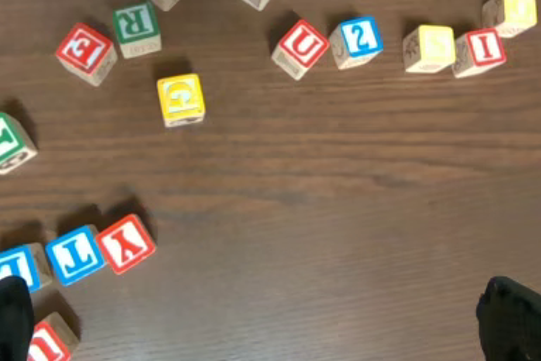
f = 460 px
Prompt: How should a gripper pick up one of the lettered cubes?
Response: It should close gently on two opposite flat sides of the cube and lift it straight up.

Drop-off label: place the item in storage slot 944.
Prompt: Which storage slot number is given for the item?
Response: The item should go in storage slot 944.

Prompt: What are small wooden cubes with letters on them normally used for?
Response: They are normally used by children for stacking and for learning letters.

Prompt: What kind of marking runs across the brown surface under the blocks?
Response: It has a streaky wood grain pattern.

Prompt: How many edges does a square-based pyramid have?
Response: A square-based pyramid has eight edges.

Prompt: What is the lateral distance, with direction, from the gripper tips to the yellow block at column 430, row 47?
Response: right: 144 millimeters

